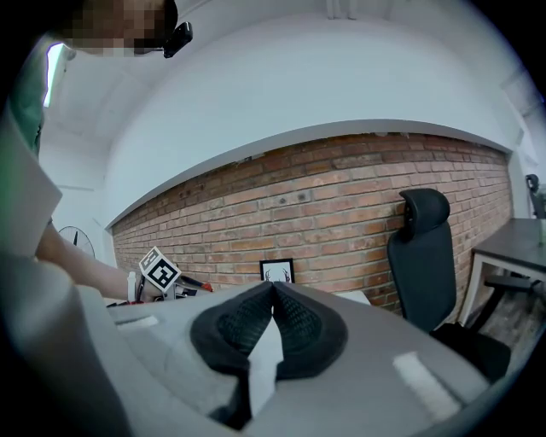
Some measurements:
1. Need to know if point (219, 235) is further from the camera than point (175, 270). Write 1 for yes and 0 for no.
1
2. Tell me how far into the scene point (192, 117) sits, measured from the camera. Reply in plain English.
I'd say 55.9 cm.
3. How far does the camera sit from point (367, 293)? Reply in plain English.
It's roughly 46.2 cm from the lens.
4. Which lies at a shorter distance from the camera: point (275, 173) or point (322, 113)? Reply in plain English.
The nearer one is point (322, 113).
5. I want to know how far point (367, 293) is from point (192, 117). Reply in plain English.
roughly 129.0 cm
